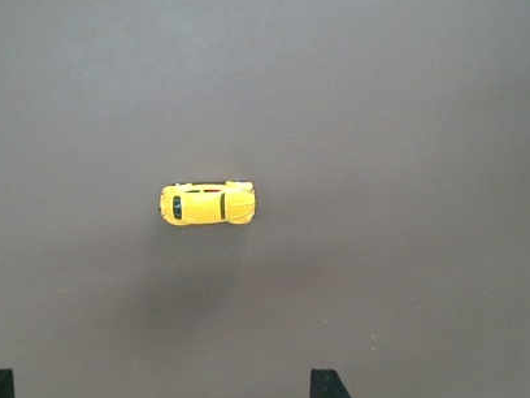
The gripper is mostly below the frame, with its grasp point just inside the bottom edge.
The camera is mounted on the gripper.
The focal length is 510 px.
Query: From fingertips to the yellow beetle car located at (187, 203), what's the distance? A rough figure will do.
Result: 38 cm
